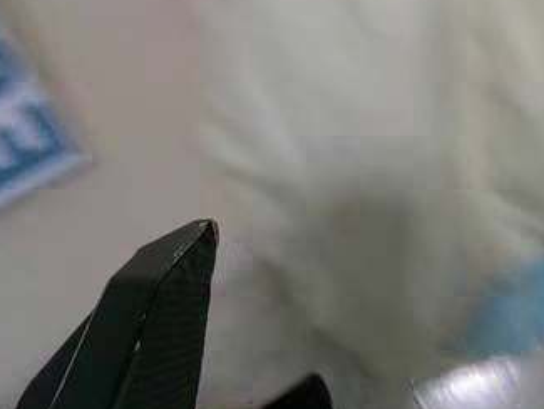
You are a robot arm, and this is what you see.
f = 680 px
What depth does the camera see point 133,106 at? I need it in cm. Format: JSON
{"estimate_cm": 34}
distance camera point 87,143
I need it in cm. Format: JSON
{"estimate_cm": 33}
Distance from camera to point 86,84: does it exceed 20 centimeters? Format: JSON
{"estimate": true}
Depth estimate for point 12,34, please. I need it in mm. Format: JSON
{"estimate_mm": 325}
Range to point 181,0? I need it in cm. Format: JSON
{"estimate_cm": 35}
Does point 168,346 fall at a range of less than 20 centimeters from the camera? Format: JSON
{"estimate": true}
